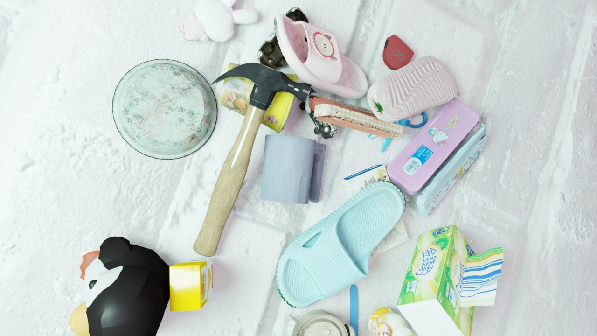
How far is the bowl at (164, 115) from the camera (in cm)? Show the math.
Edge pixels: (111, 110), (217, 110)
Physical size ≈ 16.2 cm
Apparent size = 217 - 111 = 106 px
Focal length ≈ 430 px
Distance from the camera = focal length * physical size / apparent size = 430 * 16.2 / 106 = 65.7 cm
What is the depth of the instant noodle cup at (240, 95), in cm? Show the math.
Edge pixels: (219, 83), (290, 108)
Physical size ≈ 12.0 cm
Apparent size = sqrt((290 - 219)^2 + (108 - 83)^2) = 75 px
Distance from the camera = focal length * physical size / apparent size = 430 * 12.0 / 75 = 68.8 cm
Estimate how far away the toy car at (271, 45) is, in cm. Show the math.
Edge pixels: (298, 7), (266, 66)
Physical size ≈ 11.1 cm
Apparent size = sqrt((298 - 266)^2 + (66 - 7)^2) = 67 px
Distance from the camera = focal length * physical size / apparent size = 430 * 11.1 / 67 = 71.2 cm
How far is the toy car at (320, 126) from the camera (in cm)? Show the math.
Edge pixels: (308, 90), (334, 135)
Physical size ≈ 8.8 cm
Apparent size = sqrt((334 - 308)^2 + (135 - 90)^2) = 52 px
Distance from the camera = focal length * physical size / apparent size = 430 * 8.8 / 52 = 72.8 cm
